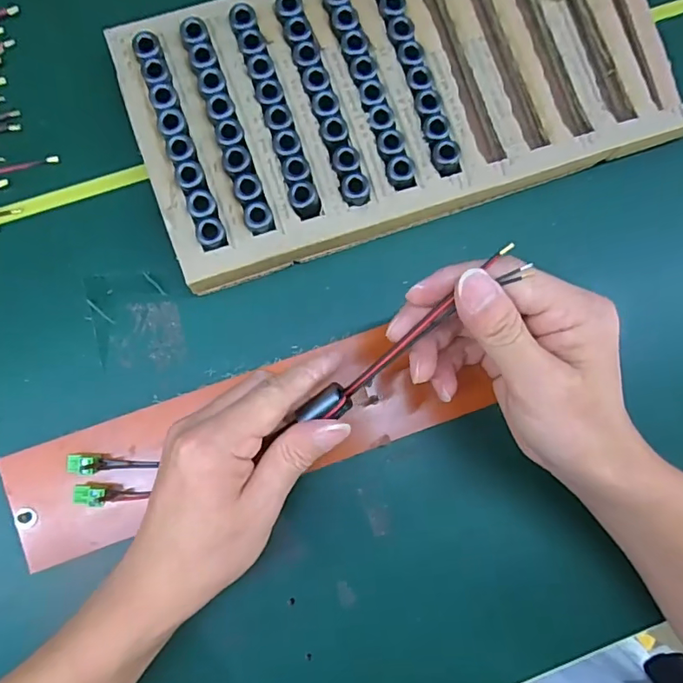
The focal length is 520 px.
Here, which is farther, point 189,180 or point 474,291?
point 189,180

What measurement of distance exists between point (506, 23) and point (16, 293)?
37.2cm

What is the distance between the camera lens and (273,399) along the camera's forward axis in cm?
26.2

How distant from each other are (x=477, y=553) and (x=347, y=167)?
259mm

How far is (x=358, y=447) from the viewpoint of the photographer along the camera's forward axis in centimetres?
32.7

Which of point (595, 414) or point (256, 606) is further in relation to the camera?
point (256, 606)

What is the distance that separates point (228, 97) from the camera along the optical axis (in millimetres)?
337

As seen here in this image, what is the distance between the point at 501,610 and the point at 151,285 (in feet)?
1.013

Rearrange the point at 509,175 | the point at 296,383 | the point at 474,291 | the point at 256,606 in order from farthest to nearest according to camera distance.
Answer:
the point at 509,175
the point at 256,606
the point at 296,383
the point at 474,291

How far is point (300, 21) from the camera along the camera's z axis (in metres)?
0.347

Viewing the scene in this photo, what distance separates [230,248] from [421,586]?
243 mm

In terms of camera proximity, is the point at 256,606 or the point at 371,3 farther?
the point at 371,3

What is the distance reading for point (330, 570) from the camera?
12.53 inches

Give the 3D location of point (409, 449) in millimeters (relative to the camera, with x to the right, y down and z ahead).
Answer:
(44, 72, 334)

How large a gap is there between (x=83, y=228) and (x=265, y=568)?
0.249m

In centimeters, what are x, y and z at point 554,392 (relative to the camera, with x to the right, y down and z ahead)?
(9.7, 2.4, 23.9)

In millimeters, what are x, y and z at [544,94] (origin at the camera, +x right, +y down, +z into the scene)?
(134, -161, 362)

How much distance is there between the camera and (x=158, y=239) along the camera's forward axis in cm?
34.4

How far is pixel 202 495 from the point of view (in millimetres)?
237

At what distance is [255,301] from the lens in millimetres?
350

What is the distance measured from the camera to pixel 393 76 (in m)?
0.349

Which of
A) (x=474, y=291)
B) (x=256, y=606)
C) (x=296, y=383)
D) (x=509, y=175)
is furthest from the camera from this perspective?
(x=509, y=175)

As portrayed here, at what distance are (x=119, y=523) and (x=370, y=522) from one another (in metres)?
0.154
